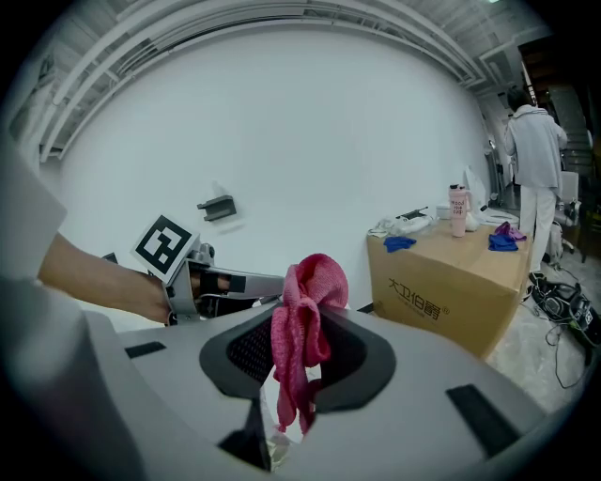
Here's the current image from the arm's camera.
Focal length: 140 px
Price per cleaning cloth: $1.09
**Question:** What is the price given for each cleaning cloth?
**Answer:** Each cleaning cloth costs $1.09.

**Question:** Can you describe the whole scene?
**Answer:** A wide fisheye view shows a grey gripper holding a pink cloth, with a bare arm and a black-and-white square marker on the left. On the right, a large cardboard box has a pink tumbler and some cloths on top, and a person in light clothing stands beyond it. Behind everything is a plain white wall under a ceiling with exposed pipes or beams.

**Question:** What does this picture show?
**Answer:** A gripper holds up a pink cloth in a white-walled room, with a large cardboard box and a standing person off to the right.

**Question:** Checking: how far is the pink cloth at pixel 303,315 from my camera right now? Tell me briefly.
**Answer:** Maybe 9.6 centimeters.

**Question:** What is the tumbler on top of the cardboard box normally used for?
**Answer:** Holding drinks

